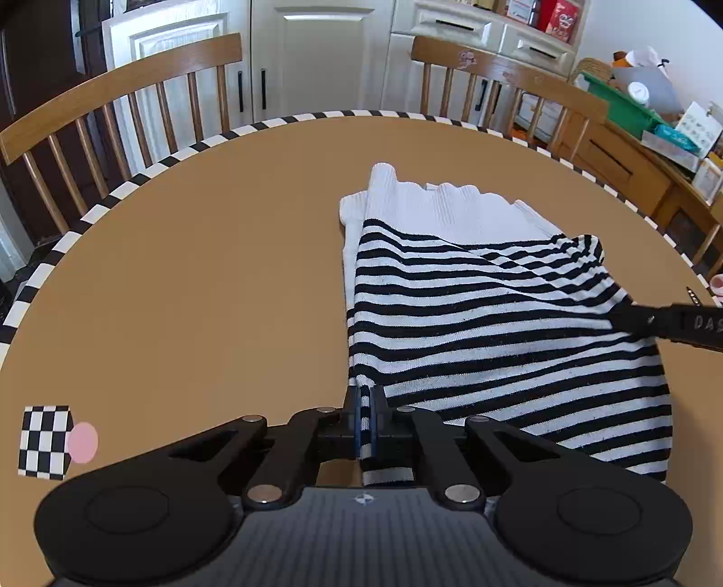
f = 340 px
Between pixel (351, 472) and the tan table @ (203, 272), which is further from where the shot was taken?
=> the tan table @ (203, 272)
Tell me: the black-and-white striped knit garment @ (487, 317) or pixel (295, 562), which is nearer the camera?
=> pixel (295, 562)
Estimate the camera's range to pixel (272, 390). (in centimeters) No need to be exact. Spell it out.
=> eighteen centimetres
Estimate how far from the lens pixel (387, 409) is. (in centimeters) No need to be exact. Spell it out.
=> eleven centimetres
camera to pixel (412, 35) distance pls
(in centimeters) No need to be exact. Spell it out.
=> eighty centimetres
